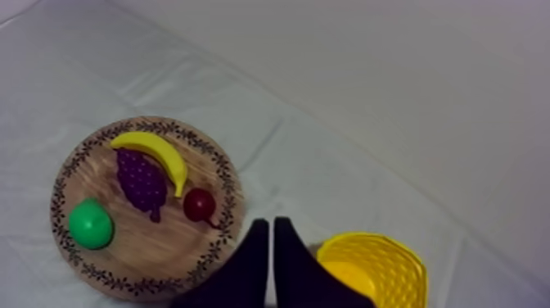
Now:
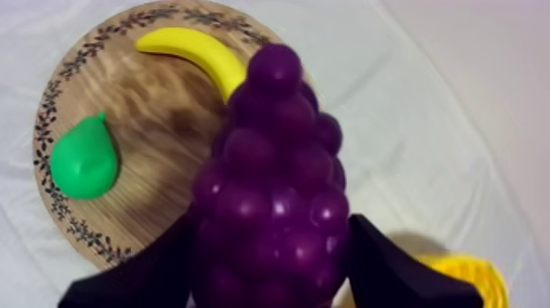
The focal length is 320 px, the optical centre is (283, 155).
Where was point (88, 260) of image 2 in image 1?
[98, 289]
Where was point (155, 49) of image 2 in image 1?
[123, 150]
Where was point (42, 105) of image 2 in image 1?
[54, 194]
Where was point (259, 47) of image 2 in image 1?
[187, 139]
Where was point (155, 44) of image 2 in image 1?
[123, 147]
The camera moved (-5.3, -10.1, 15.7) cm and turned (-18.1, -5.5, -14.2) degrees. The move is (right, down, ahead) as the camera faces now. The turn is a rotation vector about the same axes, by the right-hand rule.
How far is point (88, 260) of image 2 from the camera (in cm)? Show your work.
Match in image 1: (98, 289)
Lens distortion: too large to triangulate
Depth by eye ≈ 25.4 cm
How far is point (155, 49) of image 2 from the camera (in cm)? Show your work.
Match in image 1: (123, 150)
Lens distortion: too large to triangulate
Depth by eye ≈ 29.6 cm
